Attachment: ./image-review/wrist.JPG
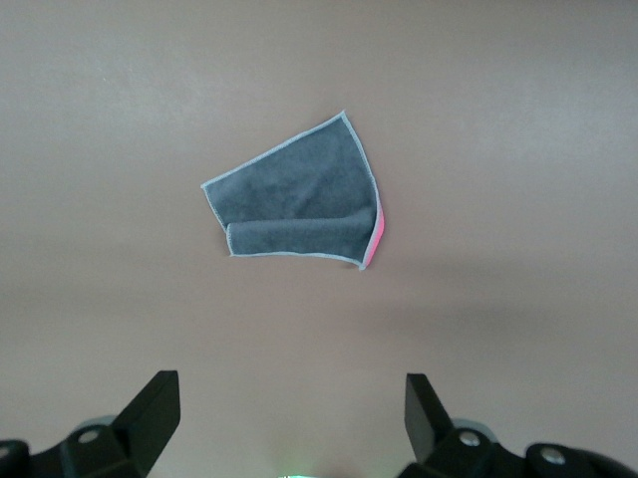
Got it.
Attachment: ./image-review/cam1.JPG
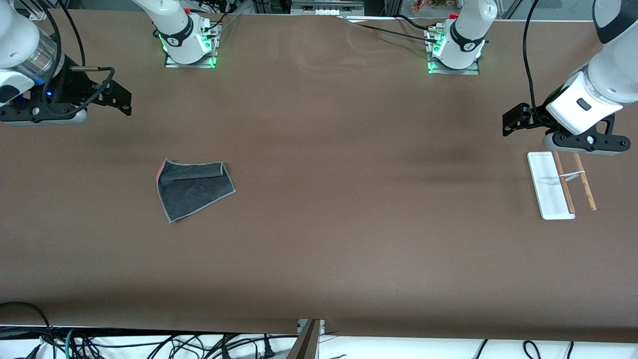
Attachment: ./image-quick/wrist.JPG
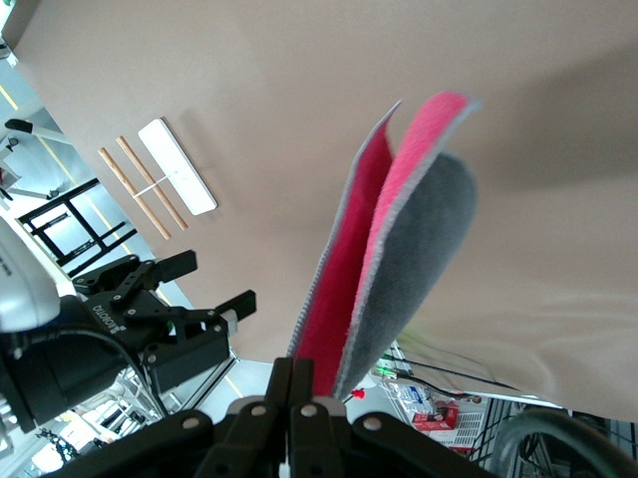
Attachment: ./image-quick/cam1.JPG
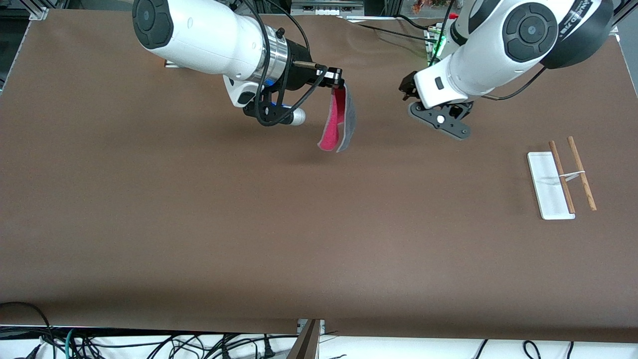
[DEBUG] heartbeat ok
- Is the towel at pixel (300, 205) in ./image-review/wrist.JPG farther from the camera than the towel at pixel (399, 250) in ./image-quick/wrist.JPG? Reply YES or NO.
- YES
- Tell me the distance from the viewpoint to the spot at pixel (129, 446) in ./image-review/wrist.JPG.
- ~0.11 m
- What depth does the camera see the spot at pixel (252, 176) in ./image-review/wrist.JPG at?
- ~0.56 m
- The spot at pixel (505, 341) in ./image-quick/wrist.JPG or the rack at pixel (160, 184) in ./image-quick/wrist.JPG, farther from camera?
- the rack at pixel (160, 184) in ./image-quick/wrist.JPG
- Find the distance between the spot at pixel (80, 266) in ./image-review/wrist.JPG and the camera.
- ~0.59 m
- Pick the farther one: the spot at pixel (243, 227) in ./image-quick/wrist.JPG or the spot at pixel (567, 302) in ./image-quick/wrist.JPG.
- the spot at pixel (243, 227) in ./image-quick/wrist.JPG
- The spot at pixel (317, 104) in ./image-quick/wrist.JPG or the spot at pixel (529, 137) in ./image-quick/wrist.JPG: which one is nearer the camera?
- the spot at pixel (529, 137) in ./image-quick/wrist.JPG
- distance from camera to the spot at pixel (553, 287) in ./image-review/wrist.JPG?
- ~0.59 m
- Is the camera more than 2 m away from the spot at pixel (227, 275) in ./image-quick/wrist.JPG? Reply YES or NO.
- NO
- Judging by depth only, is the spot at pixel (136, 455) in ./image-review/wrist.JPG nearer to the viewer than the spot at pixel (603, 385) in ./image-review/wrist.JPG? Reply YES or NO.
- YES
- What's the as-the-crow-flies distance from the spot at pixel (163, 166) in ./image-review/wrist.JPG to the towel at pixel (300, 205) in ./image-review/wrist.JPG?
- ~0.20 m
